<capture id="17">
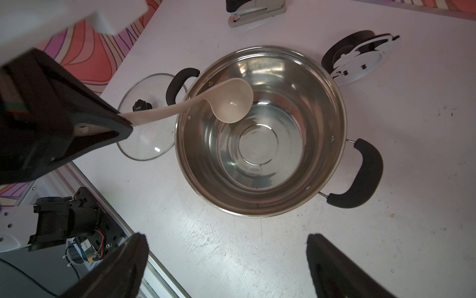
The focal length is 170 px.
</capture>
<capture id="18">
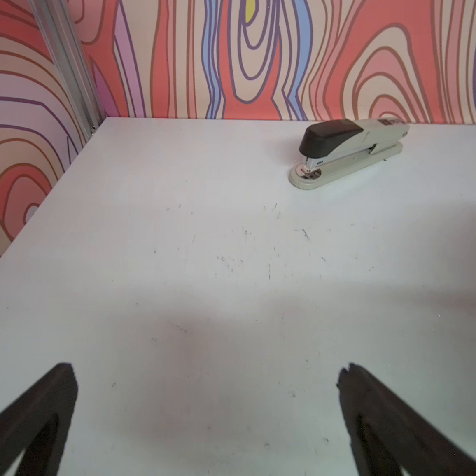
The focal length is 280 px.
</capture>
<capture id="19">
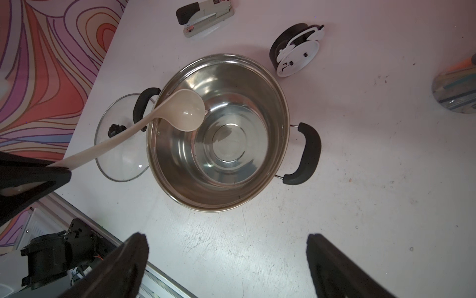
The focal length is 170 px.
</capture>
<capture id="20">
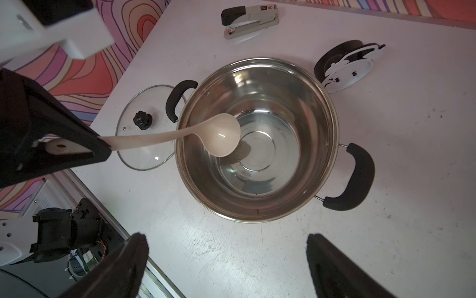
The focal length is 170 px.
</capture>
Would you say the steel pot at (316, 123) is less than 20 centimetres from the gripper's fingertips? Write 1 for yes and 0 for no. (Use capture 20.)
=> 0
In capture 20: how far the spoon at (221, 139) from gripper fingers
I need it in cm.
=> Around 25.7 centimetres to the spoon at (221, 139).
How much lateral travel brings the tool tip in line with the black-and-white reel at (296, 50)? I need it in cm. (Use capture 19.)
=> Just about 12.4 centimetres to the right.
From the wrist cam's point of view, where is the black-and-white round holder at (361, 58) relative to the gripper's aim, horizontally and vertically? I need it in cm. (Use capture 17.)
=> About 21.8 centimetres to the right and 8.9 centimetres up.
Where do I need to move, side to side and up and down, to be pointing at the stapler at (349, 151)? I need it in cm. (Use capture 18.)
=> I'd say 15.3 centimetres to the right and 2.0 centimetres up.
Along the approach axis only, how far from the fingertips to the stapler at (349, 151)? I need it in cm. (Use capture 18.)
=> Roughly 23.8 centimetres ahead of the tips.
